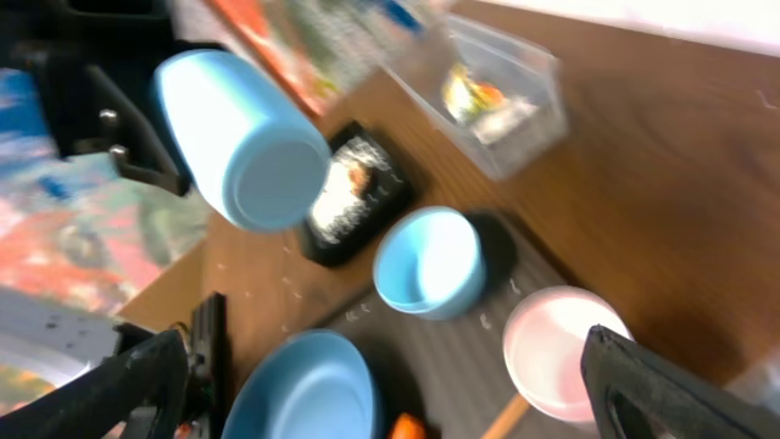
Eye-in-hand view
Q: If the arm jogs its gripper a bit to the right in the camera image, does that move it toward or away from the pale pink cup?
A: toward
Q: To tow the pale pink cup further from the centre of the photo, which side of it should the rope be tied to, right or left?
A: right
